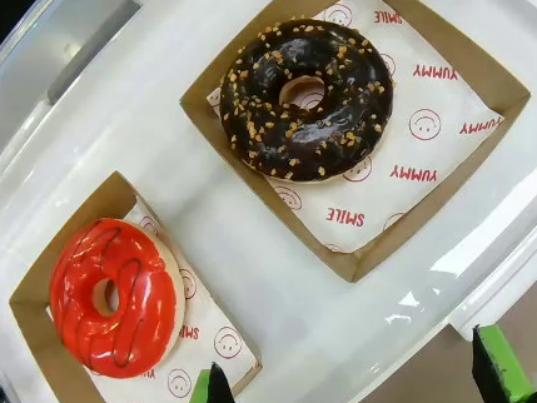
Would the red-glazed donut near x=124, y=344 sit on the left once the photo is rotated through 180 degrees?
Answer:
no
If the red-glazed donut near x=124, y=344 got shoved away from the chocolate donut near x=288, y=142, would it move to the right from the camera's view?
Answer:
no
